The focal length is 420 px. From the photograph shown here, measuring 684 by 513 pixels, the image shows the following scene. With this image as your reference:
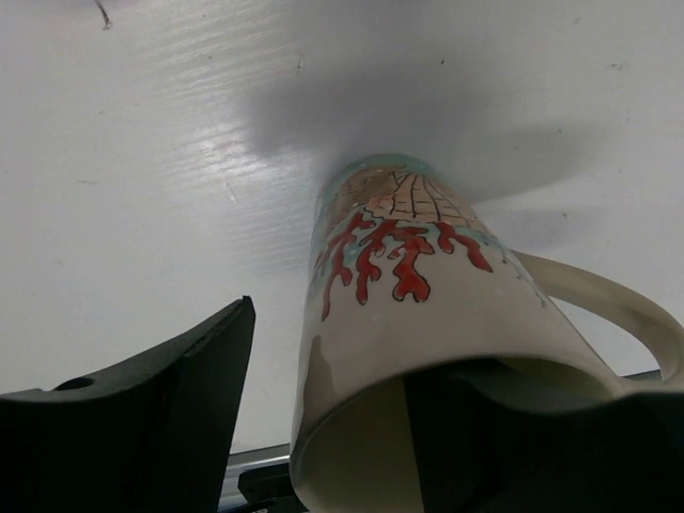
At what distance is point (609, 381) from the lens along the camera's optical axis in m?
0.10

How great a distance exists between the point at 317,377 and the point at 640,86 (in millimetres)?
204

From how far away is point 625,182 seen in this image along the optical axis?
22.2 cm

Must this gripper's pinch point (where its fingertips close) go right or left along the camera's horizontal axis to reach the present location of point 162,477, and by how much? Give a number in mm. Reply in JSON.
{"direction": "left", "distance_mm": 27}

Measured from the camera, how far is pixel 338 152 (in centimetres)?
20.2

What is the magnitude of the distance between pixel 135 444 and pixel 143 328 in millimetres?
213

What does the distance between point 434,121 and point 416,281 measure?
0.12 meters

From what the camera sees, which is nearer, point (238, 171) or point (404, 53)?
point (404, 53)

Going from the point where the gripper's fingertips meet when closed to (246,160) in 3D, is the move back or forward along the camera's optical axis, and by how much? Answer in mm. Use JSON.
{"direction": "forward", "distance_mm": 52}

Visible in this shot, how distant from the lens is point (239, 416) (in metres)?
0.32

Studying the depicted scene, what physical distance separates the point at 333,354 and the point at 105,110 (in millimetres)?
157

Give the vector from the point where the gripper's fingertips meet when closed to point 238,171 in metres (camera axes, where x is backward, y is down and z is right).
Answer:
(-0.055, -0.061, -0.044)

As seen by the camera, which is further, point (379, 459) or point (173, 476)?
point (379, 459)

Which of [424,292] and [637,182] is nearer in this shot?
[424,292]

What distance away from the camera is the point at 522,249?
24.4cm

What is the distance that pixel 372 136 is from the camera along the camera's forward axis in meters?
0.20

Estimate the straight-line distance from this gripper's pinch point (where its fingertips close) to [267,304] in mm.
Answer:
112

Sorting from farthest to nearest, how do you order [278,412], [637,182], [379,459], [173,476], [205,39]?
[278,412] > [637,182] > [205,39] > [379,459] > [173,476]

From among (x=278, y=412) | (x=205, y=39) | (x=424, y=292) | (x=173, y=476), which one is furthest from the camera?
(x=278, y=412)

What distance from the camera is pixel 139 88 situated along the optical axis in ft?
0.59

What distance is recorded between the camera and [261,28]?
169 millimetres

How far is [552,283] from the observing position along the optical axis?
166mm

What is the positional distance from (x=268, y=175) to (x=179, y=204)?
4.9 cm

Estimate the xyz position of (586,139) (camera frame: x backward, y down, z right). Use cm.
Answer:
(-20.7, -6.0, 12.3)

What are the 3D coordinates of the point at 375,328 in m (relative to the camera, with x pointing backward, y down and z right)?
(-0.101, 0.017, 0.009)

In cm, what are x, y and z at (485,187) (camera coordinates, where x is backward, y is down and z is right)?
(-21.8, -3.8, 7.6)

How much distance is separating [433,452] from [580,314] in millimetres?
233
